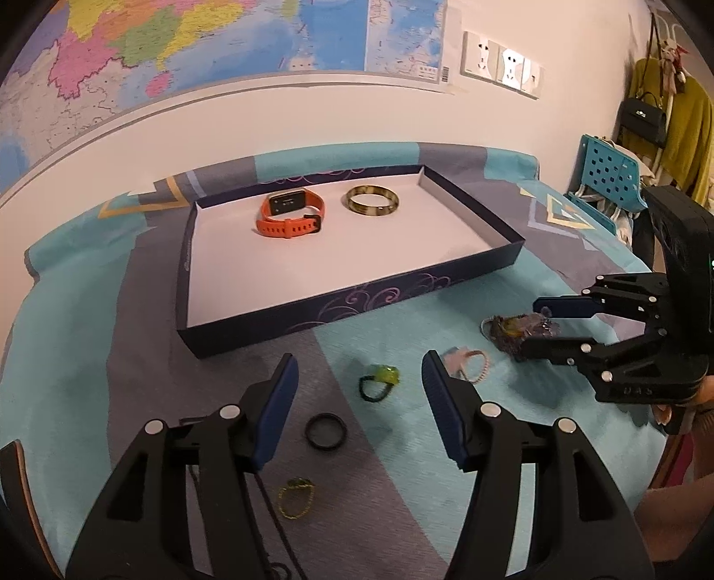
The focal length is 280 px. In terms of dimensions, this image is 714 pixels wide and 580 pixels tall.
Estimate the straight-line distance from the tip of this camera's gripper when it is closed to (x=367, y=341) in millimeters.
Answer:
49

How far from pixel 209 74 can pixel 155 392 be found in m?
0.343

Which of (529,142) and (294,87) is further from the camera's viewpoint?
(529,142)

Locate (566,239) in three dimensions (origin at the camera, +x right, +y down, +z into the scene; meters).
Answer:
(0.291, -0.068, 0.301)

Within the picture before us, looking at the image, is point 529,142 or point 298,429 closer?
point 298,429

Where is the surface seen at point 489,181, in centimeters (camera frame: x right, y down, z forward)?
(22.0, -17.8, 39.9)

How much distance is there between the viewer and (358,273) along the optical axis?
0.224 metres

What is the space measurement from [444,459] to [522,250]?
0.243 m

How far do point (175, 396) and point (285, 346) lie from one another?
0.083 metres

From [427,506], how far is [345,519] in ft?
0.139

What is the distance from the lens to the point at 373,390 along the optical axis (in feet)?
0.507

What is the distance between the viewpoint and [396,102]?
34.6 centimetres

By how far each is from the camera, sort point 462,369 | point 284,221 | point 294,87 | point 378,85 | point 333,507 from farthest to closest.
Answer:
point 378,85, point 294,87, point 284,221, point 462,369, point 333,507

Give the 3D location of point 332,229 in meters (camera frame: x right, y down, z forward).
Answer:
(-0.026, -0.057, 0.265)

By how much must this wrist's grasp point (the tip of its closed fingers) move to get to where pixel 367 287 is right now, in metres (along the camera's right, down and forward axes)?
(0.005, -0.035, 0.045)

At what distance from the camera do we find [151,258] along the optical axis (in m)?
0.223

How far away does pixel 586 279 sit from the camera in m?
0.242

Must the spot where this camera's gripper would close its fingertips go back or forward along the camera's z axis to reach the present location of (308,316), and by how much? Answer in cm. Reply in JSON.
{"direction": "forward", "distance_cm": 4.2}

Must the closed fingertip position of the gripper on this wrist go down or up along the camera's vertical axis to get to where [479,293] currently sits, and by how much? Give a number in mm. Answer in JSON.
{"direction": "up", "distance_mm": 30}

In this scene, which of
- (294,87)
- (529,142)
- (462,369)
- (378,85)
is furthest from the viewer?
(529,142)

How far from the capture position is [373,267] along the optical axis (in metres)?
0.230

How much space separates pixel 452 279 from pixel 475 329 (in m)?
0.046

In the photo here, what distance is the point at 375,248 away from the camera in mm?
248

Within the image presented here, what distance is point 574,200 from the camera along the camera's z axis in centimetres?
66.8

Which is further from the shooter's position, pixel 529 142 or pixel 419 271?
pixel 529 142

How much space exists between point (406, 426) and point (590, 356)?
0.390 feet

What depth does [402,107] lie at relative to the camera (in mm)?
354
